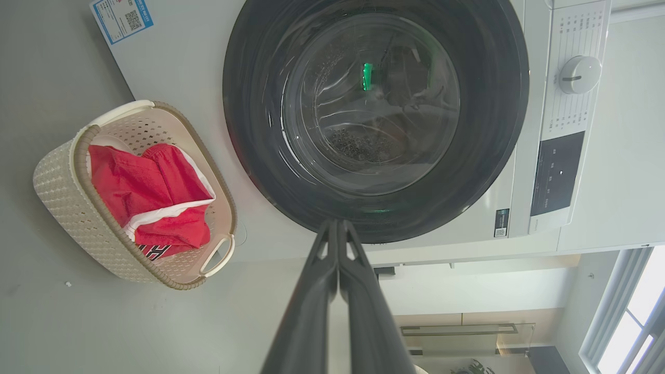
The camera is separated from the basket at (68, 208) by 270 mm.
The distance from the camera to pixel (68, 282) comes out to 335 mm.
The basket at (68, 208) and pixel (466, 198) sit about 518 mm from each other.
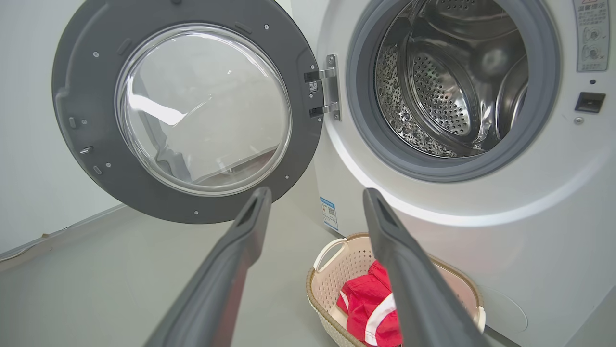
The camera is separated from pixel (360, 69) by 415 mm.
The distance from the camera to the metal hinge at (330, 86) comes out to 468 mm.
The metal hinge at (330, 86) and pixel (541, 302) sit about 495 mm from each other.
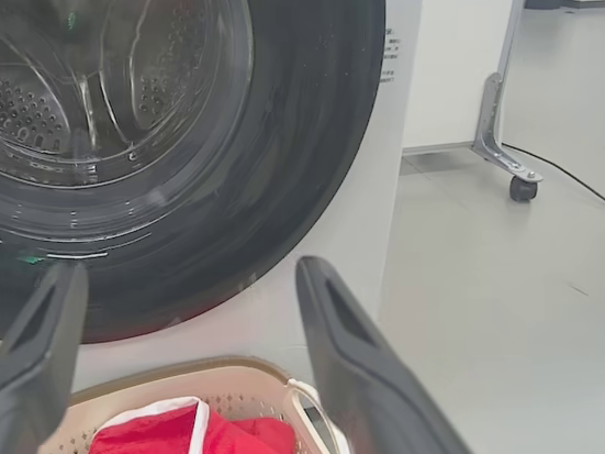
The camera is separated from pixel (144, 435) by 450 mm.
The distance from the camera to pixel (268, 173) comes out to 394 mm.
Pixel (112, 374) and pixel (97, 120) sit about 247 mm from each other.
